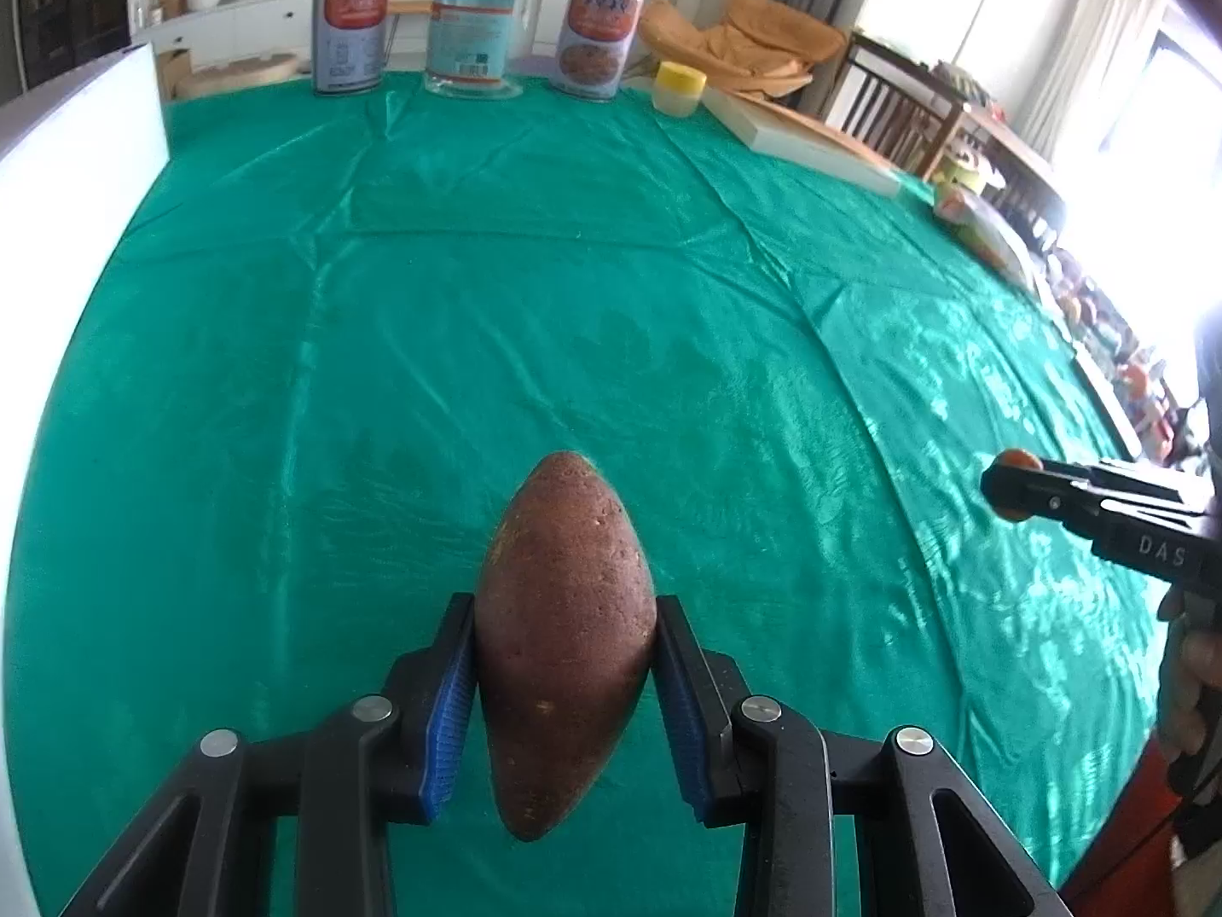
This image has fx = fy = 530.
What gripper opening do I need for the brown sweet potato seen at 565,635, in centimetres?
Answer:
About 3.6 centimetres
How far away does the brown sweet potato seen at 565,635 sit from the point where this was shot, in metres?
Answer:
About 0.092 metres
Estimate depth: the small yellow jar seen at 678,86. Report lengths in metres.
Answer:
About 0.381 metres
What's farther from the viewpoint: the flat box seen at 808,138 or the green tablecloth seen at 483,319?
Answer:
The flat box
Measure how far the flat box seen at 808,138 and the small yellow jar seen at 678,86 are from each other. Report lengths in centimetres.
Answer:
About 14.0 centimetres
